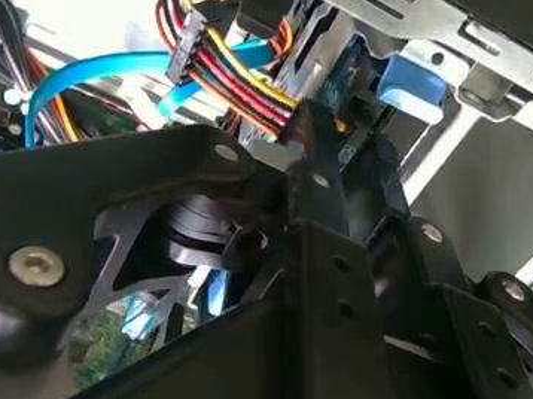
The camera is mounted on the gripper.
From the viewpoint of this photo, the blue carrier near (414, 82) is 5.7 inches away.
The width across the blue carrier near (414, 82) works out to 0.6 inches.
